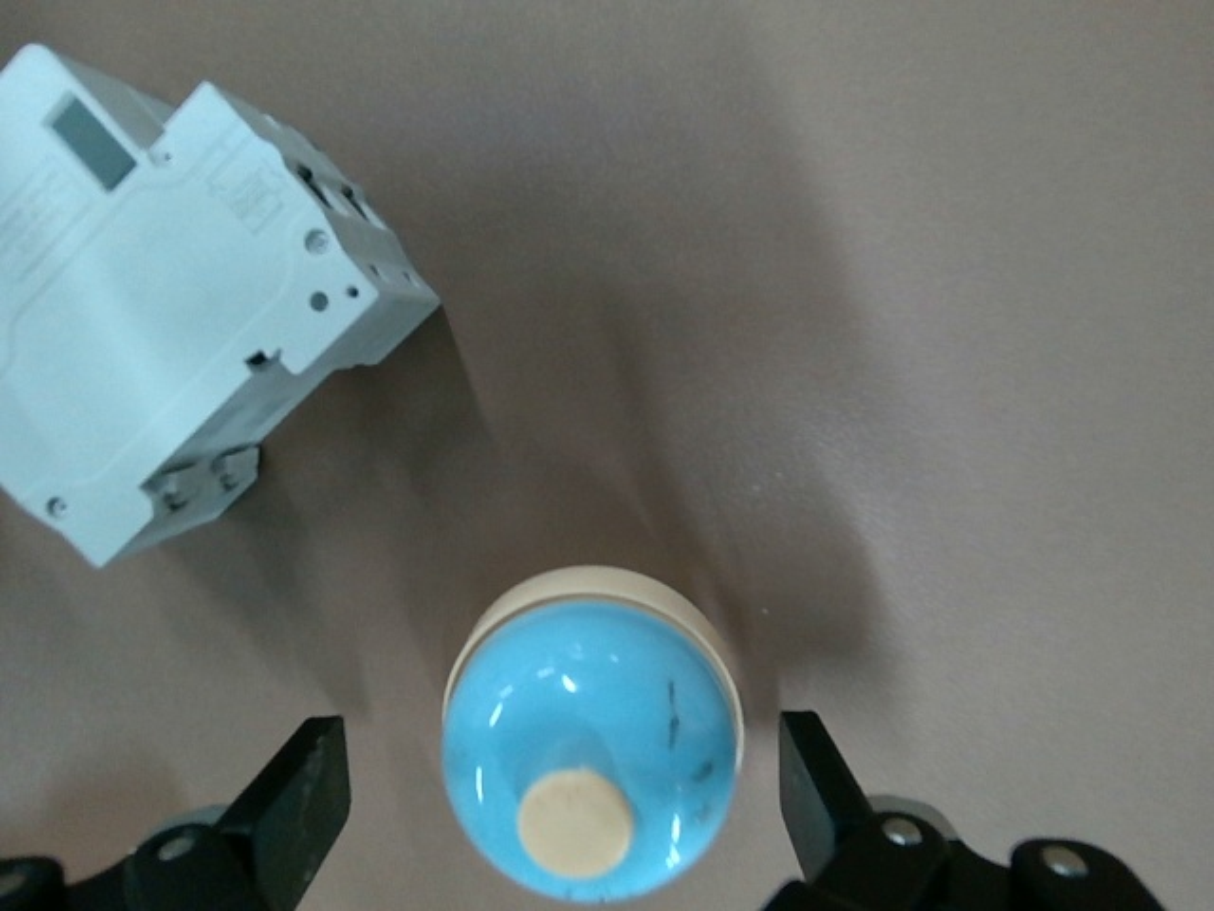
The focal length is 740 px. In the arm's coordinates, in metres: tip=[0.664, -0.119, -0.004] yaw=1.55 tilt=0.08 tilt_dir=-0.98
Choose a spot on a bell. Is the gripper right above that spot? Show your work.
Bell: at (592, 748)
Where the gripper would land: (563, 725)
Error right in the image: about 0.011 m
Error up in the image: about 0.015 m (as if seen from straight overhead; perspective puts the point's pixel below the landing spot)
Image right, in the arm's axes = (cos(yaw), sin(yaw)) = (cos(1.55), sin(1.55)) = (0.021, 1.000)
Image up, in the arm's axes = (-sin(yaw), cos(yaw)) = (-1.000, 0.021)
Move = error right * image right + error up * image up = 0.011 * (0.021, 1.000) + 0.015 * (-1.000, 0.021) = (-0.015, 0.011) m
Goal = tip + move = (0.664, -0.119) + (-0.015, 0.011) = (0.649, -0.108) m
Distance to move = sqrt((-0.015)^2 + 0.011^2) = 0.019 m
Lined up (within 0.02 m)? 0.019 < 0.02, so yes
